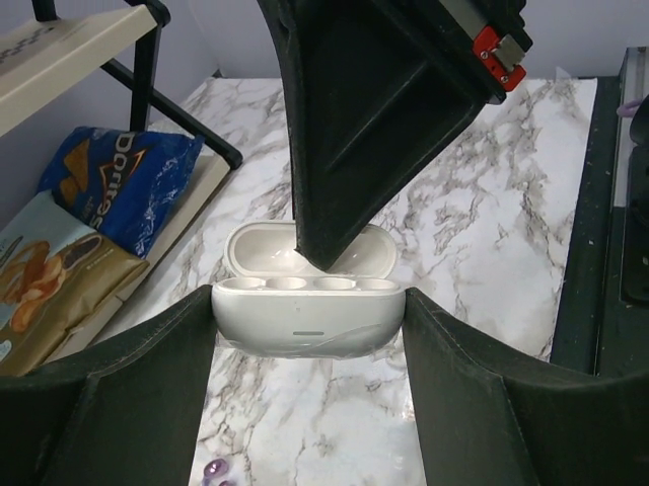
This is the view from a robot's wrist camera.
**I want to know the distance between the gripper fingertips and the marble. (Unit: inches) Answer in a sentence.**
That's about 12.4 in.

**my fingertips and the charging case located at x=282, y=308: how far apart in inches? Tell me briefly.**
1.0 in away.

